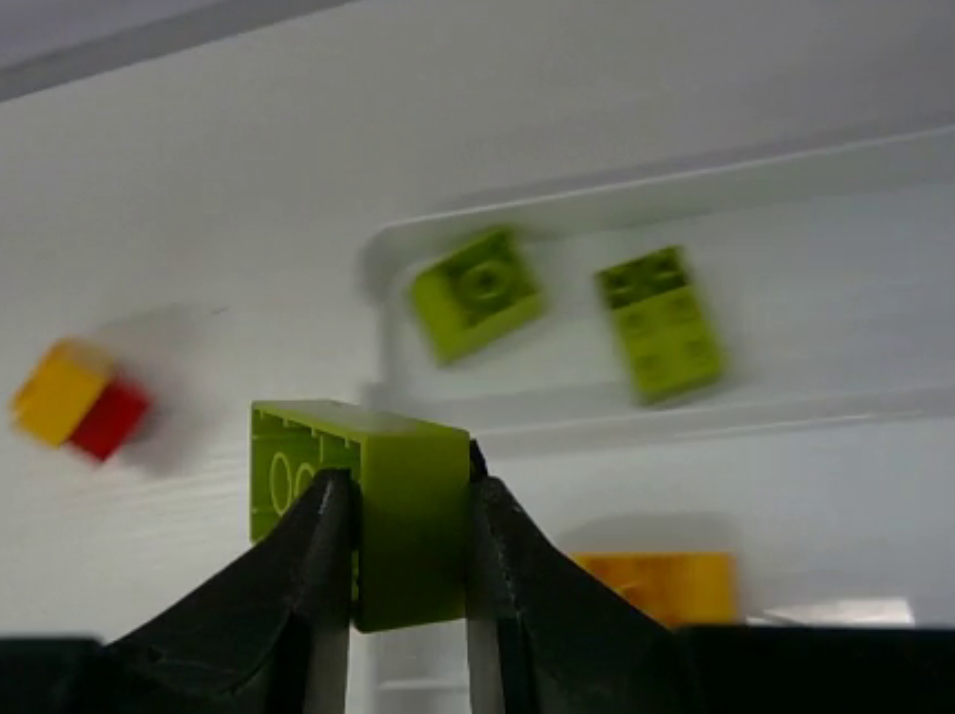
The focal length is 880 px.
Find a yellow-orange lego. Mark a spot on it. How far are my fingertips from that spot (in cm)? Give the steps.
Where the fingertips would meet: pixel (409, 493), depth ≈ 14.9 cm
Yellow-orange lego: pixel (72, 374), depth ≈ 32.2 cm
Forward = object depth - fingertip depth = 32.2 - 14.9 = 17.3 cm
Right of the fingertips ≈ -12.4 cm
Down from the fingertips ≈ -1.9 cm
Straight-line distance = √(forward² + right² + down²) = √(17.3² + (-12.4)² + (-1.9)²) = 21.4 cm
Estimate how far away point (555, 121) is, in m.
0.348
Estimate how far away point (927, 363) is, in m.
0.286
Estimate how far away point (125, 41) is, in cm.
43.3
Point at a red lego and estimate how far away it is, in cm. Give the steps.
Pixel: (121, 405)
Edges: (88, 452), (136, 385)
Span in pixels = √((136 - 88)² + (452 - 385)²) = 82 px
Real span ≈ 3.2 cm
Distance = focal length × real span / span in pixels = 880 × 3.2 / 82 = 34.3 cm
